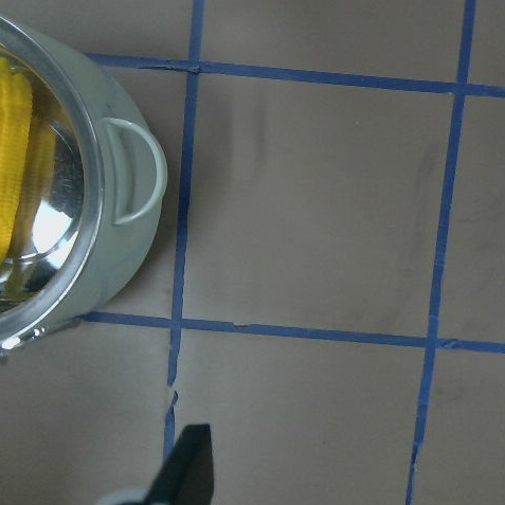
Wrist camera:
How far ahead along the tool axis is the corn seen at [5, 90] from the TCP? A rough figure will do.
Approximately 21 centimeters.
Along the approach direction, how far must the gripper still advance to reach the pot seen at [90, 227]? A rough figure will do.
Roughly 17 centimeters ahead of the tips.
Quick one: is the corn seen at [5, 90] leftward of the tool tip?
yes
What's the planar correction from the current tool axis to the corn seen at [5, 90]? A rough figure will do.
Go 24 centimeters left and 16 centimeters up.
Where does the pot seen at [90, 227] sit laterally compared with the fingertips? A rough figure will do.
Just about 16 centimeters left.
